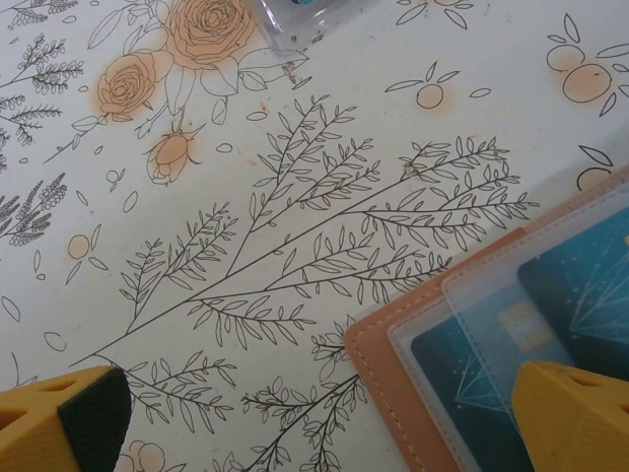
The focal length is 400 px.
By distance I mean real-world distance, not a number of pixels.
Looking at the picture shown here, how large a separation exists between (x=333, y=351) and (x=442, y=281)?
37 millimetres

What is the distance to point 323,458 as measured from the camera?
0.111 m

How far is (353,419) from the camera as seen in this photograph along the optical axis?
11.1 cm

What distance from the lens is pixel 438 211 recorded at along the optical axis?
4.59 inches

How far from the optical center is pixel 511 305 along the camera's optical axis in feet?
0.336

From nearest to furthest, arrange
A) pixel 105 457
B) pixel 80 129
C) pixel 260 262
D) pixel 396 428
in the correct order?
pixel 105 457
pixel 396 428
pixel 260 262
pixel 80 129

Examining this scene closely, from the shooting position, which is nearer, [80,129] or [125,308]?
[125,308]

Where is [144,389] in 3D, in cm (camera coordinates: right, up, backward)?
(-5.5, -4.9, -12.7)

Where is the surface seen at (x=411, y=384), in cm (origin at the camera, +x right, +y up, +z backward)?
(2.6, -4.0, -10.7)

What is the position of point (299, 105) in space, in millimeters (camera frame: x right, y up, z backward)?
(-5, 44, -135)

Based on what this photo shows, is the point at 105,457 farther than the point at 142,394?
No

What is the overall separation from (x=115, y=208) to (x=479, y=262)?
124mm

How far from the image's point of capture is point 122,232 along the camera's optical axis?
0.464ft

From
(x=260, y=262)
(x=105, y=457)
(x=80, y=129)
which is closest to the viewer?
(x=105, y=457)

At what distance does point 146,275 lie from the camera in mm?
136

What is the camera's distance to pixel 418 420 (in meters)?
0.105

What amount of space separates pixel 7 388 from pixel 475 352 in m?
0.157

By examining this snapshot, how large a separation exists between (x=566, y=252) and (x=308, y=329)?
72mm

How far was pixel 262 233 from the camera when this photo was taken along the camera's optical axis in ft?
0.422

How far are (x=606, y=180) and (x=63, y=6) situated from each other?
0.711 ft

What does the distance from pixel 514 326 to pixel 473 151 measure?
0.051 m

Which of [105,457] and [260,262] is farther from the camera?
[260,262]

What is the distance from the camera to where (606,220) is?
0.101 m
